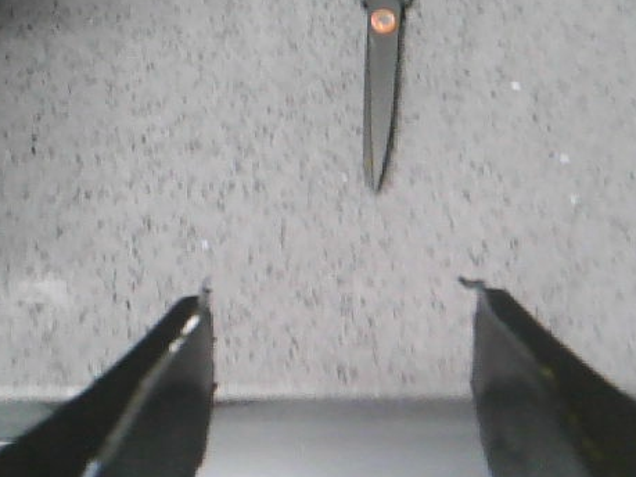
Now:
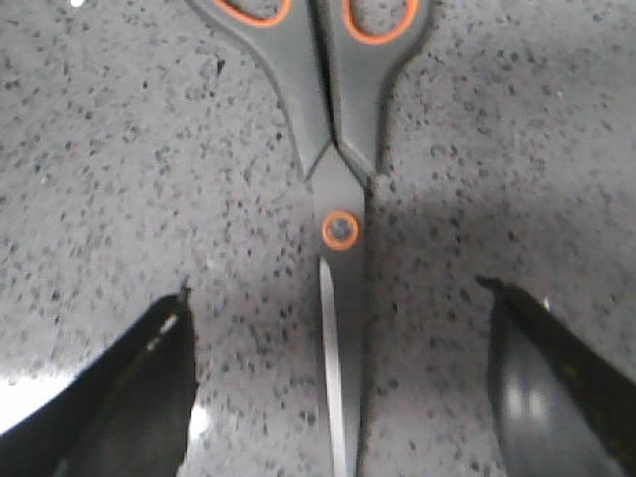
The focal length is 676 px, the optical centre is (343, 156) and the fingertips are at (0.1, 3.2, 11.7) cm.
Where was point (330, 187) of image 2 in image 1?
[378, 3]
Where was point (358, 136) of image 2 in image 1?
out of view
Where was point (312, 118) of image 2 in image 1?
out of view
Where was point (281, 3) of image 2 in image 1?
out of view
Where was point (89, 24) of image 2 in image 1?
out of view
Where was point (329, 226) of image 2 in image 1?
[376, 16]
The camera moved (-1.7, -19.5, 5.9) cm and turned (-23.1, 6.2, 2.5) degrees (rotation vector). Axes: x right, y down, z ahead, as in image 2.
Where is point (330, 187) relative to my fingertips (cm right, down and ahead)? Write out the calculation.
In image 1: (378, 3)
Lens distortion: small
Corrected for the turn = (378, 3) rotated by (23.1, -6.2, -2.5) degrees = (288, -333)
Shift in y = -333 − 187 = -520 px
Pixels from centre = -333 − 156 = -489 px
Depth = (focal length × move down − pixels from centre × move ahead) / shift = (676 × (-19.5) − (-489) × 5.9) / (-520) = (-13182 − (-2885.1)) / (-520) = -10296.9 / (-520) = 19.8 cm
Right of the camera = (x − centre x) × depth / focal length = (330 − 343) × 19.8 / 676 = -0.4 cm
Down from the camera = (y − centre y) × depth / focal length = (187 − 156) × 19.8 / 676 = 0.9 cm
Offset = (right, down, depth) − fingertips = (-0.4, 0.9, 19.8) − (0.1, 3.2, 11.7) = (-0.5, -2.3, 8.1) cm
Between the fingers? no
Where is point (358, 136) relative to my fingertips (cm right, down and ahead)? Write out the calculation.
In image 1: out of view, so can't triangulate
Depth ≈ 20.0 cm
Right of the camera = (x − centre x) × depth / focal length = (358 − 343) × 20.0 / 676 = 0.4 cm
Down from the camera = (y − centre y) × depth / focal length = (136 − 156) × 20.0 / 676 = -0.6 cm
Offset = (right, down, depth) − fingertips = (0.4, -0.6, 20.0) − (0.1, 3.2, 11.7) = (0.3, -3.8, 8.3) cm
Between the fingers? no
